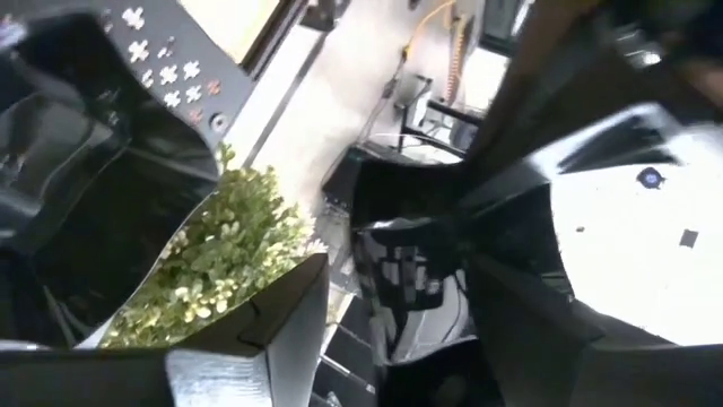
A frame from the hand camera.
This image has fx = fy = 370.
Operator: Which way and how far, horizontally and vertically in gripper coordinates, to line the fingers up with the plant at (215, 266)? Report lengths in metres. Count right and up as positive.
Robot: (-0.102, -0.055)
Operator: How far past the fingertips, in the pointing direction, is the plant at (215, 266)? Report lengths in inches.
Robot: 3.8
